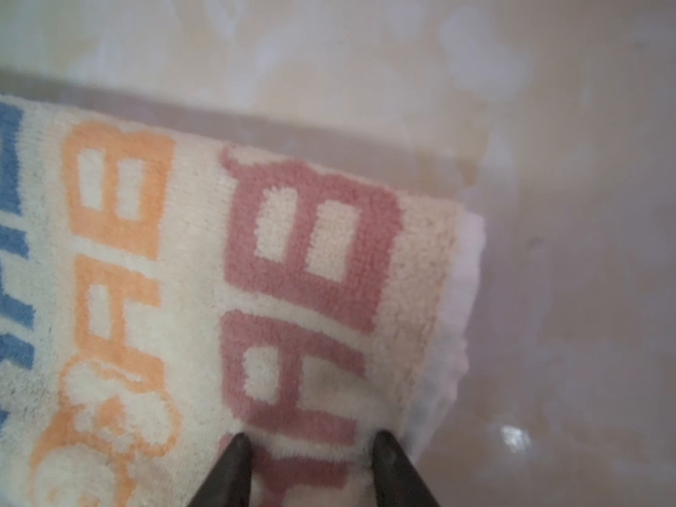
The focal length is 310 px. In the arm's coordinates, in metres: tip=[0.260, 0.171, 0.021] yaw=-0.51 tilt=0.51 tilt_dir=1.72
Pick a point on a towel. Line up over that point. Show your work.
Towel: pixel (141, 290)
Going straight down, the gripper lands at: (307, 451)
Error right in the image: about -0.050 m
Error up in the image: about 0.046 m
Image right, in the arm's axes = (cos(yaw), sin(yaw)) = (cos(-0.51), sin(-0.51)) = (0.873, -0.488)
Image up, in the arm's axes = (-sin(yaw), cos(yaw)) = (0.488, 0.873)
Move = error right * image right + error up * image up = -0.050 * (0.873, -0.488) + 0.046 * (0.488, 0.873) = (-0.021, 0.065) m
Goal = tip + move = (0.260, 0.171) + (-0.021, 0.065) = (0.239, 0.236) m
Length of the move = sqrt((-0.021)^2 + 0.065^2) = 0.068 m
Lined up already (within 0.02 m)? 0.068 >= 0.02, so no
